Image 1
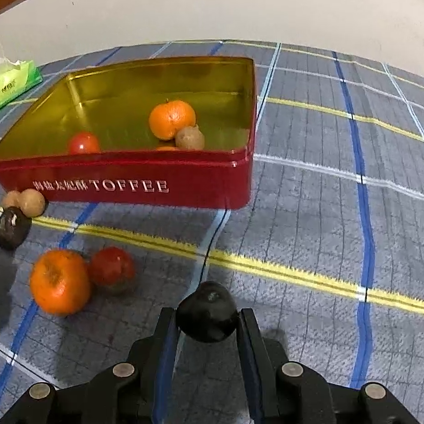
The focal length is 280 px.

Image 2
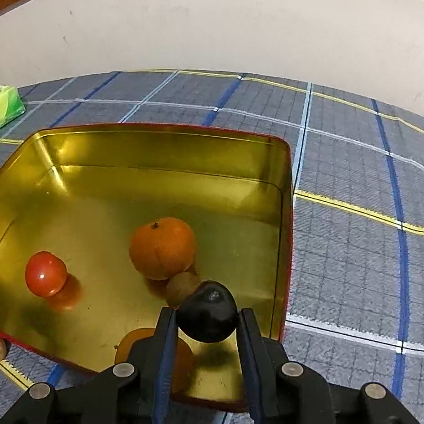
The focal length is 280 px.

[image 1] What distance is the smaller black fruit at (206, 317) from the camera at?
11.1 centimetres

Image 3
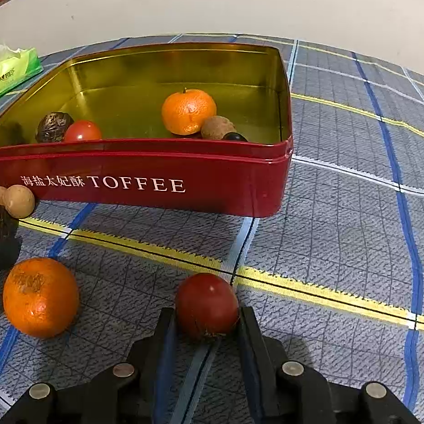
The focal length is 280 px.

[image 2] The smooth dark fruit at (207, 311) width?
2.6 centimetres

